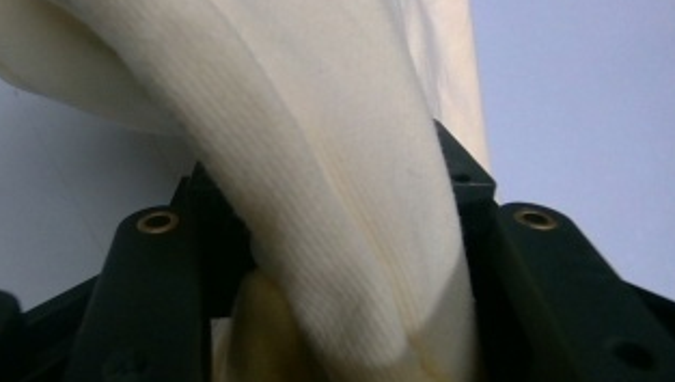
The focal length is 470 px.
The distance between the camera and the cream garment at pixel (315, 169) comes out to 7 centimetres.
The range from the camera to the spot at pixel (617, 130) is 26 centimetres.
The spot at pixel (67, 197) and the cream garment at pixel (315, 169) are 11 centimetres apart.
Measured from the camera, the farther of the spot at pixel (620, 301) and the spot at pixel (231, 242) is the spot at pixel (231, 242).
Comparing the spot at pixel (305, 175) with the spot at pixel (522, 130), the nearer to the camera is the spot at pixel (305, 175).
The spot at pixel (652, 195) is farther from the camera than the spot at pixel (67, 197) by 12 centimetres.
